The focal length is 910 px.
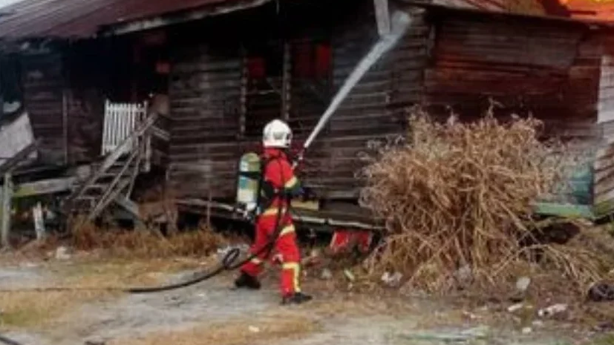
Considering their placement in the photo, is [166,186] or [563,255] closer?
[563,255]

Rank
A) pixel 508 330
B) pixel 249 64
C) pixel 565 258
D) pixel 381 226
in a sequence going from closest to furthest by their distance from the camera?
pixel 508 330 → pixel 565 258 → pixel 381 226 → pixel 249 64

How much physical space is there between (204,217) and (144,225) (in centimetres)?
87

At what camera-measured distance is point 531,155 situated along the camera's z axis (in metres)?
9.17

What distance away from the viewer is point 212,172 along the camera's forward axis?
1312cm

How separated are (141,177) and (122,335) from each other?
645 cm

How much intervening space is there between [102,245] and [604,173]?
22.4 feet

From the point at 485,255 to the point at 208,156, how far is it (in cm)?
540

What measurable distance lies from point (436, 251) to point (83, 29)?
6459 millimetres

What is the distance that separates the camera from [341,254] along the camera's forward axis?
10.7 metres

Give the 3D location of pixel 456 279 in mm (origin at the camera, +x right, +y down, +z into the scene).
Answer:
(1438, 1024, 8834)

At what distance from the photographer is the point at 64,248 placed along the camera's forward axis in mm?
12725

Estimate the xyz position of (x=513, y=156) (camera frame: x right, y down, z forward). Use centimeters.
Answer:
(204, -16, 910)

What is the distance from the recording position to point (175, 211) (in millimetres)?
13379

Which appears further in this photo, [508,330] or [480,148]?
[480,148]

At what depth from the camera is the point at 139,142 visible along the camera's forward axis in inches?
525

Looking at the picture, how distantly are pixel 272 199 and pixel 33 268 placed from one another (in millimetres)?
4038

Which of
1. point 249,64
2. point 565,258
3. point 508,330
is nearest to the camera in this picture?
point 508,330

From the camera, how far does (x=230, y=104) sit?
42.4 feet

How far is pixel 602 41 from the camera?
11.7 m

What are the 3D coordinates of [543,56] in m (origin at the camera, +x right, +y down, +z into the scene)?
(2.94, -1.45, 11.42)

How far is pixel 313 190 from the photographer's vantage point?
1205 cm

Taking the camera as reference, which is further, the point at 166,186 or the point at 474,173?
the point at 166,186
